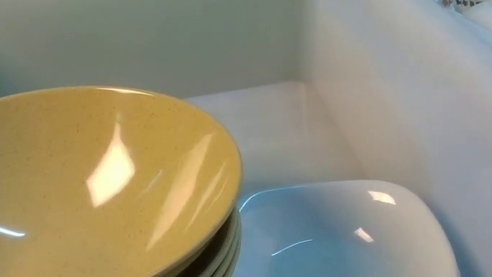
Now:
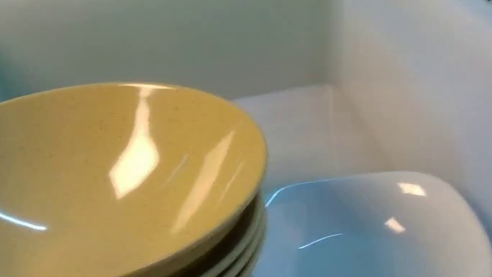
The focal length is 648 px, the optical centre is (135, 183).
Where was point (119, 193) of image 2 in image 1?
[97, 200]
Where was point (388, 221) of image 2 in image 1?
[358, 231]
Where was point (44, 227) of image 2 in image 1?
[23, 233]
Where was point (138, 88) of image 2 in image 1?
[114, 92]
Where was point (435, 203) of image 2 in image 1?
[403, 211]
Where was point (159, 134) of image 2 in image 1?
[136, 140]
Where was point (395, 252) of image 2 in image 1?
[364, 260]
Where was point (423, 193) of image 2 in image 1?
[391, 201]
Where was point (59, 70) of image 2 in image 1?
[34, 63]
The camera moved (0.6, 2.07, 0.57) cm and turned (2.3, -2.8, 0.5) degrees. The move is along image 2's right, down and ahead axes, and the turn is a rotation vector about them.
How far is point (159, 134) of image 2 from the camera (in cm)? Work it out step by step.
In image 1: (136, 140)
Lens distortion: small
With the camera's turn undone = (136, 140) rotated by (-2.3, 2.8, -0.5) degrees = (167, 166)
Disparity in y = 166 - 134 = 32 px
Pixels from centre = 166 - 183 = -17 px
Depth = (focal length * move down - pixels from centre * move ahead) / disparity = (648 * 2.07 - (-17) * 0.57) / 32 = (1341.36 - (-9.69)) / 32 = 1351.05 / 32 = 42.2 cm
